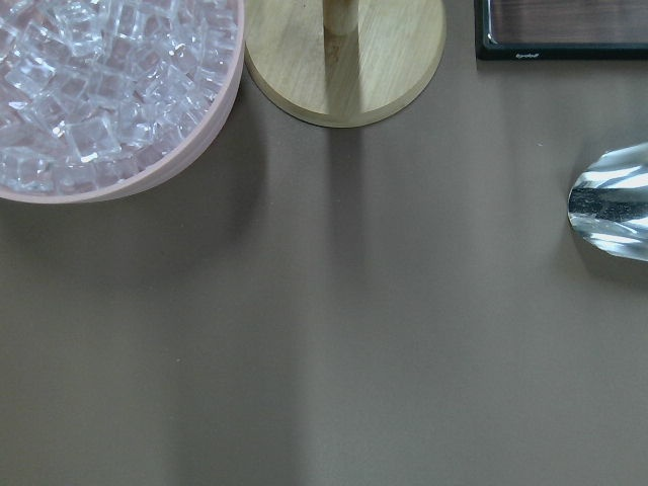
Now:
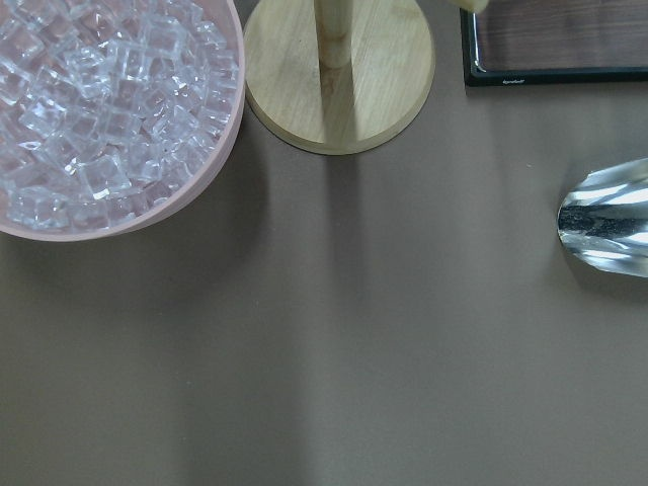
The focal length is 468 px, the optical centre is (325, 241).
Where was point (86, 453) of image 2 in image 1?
[70, 428]
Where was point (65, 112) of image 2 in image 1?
[54, 72]
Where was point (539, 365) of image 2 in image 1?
[542, 352]
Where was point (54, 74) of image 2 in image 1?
[43, 31]
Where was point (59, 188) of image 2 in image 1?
[45, 150]
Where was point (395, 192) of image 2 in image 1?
[399, 169]
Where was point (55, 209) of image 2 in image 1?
[39, 171]
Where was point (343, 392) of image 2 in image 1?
[338, 374]
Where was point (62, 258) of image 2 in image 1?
[49, 227]
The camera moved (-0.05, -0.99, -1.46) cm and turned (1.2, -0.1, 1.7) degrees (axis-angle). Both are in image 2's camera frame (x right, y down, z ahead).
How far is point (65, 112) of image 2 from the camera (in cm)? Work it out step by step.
Same point in image 1: (54, 72)
Lens distortion: small
Corrected for the turn = (54, 72) rotated by (-1.2, 0.1, -1.7) degrees = (52, 91)
Parallax in y = 91 - 112 = -21 px
Pixels from centre = 91 - 241 = -150 px
Depth = (focal length * move down - pixels from centre * move ahead) / parallax = (468 * (-0.99) - (-150) * (-1.46)) / (-21) = (-463.32 - 219) / (-21) = -682.32 / (-21) = 32.5 cm
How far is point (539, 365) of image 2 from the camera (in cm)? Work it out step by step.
Same point in image 1: (542, 352)
Lens distortion: small
Corrected for the turn = (542, 352) rotated by (-1.2, 0.1, -1.7) degrees = (547, 356)
Parallax in y = 356 - 365 = -9 px, too small to triangulate
Depth by eye ~ 33.9 cm
